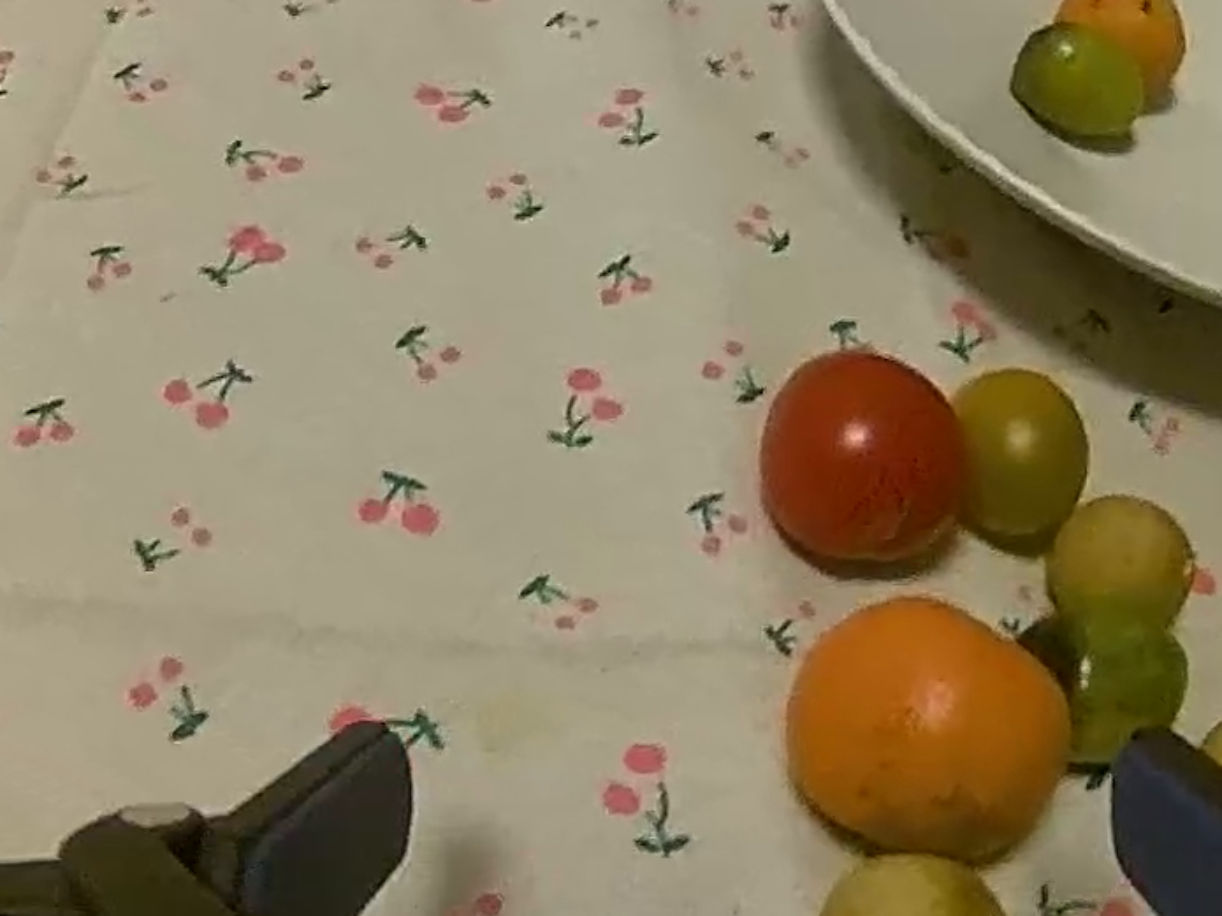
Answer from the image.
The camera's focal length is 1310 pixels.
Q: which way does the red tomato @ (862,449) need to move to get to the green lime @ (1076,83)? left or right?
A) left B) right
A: B)
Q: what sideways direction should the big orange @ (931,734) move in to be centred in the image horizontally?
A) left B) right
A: A)
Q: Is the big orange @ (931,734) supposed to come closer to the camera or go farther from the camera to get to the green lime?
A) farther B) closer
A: A)
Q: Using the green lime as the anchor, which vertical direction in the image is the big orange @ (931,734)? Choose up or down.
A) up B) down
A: B)
